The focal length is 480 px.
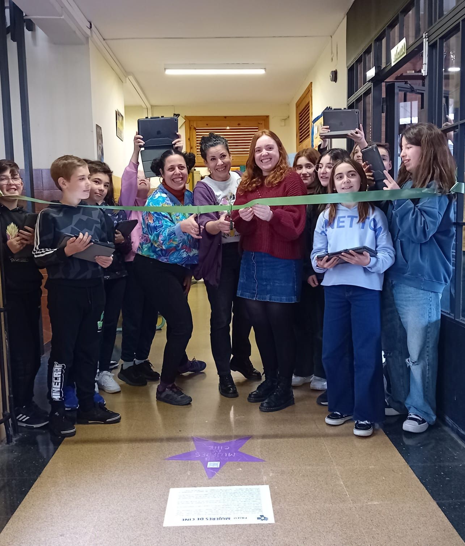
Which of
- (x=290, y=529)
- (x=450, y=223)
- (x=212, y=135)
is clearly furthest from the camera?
(x=212, y=135)

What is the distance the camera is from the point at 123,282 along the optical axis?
9.97ft

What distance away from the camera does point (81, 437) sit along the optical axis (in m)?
2.35

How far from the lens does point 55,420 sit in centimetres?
238

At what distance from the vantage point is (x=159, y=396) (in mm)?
2797

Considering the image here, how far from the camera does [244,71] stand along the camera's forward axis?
6410 millimetres

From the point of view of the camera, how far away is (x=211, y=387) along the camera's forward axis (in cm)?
303

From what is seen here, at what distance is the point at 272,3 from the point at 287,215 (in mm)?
2935

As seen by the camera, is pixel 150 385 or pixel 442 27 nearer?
pixel 442 27

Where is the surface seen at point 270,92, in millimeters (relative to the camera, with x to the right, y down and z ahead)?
(599, -2868, 7680)

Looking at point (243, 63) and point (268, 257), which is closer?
point (268, 257)

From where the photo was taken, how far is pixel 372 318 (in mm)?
2271

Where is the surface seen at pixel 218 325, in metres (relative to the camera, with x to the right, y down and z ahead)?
(-0.08, 0.30, 2.72)

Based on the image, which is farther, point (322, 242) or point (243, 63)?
point (243, 63)

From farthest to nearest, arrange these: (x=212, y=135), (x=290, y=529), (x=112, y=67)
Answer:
(x=112, y=67) → (x=212, y=135) → (x=290, y=529)

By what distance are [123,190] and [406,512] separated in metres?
2.27

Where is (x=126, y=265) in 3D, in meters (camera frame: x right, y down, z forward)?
(-0.69, -0.05, 3.13)

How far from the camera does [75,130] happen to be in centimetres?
487

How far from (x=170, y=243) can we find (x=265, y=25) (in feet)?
11.1

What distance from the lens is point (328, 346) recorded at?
238 cm

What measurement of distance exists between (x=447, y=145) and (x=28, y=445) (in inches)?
93.9

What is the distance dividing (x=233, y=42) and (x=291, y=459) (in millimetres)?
4725

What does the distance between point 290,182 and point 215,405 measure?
130 centimetres
